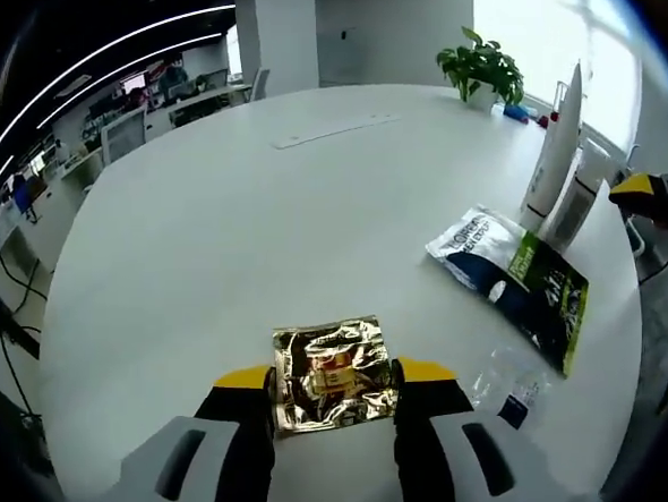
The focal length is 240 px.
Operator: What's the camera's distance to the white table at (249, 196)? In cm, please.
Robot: 24.9
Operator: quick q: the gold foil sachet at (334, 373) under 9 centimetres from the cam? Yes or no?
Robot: No.
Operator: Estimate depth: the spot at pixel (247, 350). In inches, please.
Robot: 5.1
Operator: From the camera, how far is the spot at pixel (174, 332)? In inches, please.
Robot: 5.3
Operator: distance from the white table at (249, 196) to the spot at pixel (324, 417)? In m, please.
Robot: 0.225
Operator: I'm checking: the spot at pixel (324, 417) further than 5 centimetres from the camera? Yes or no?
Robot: Yes.
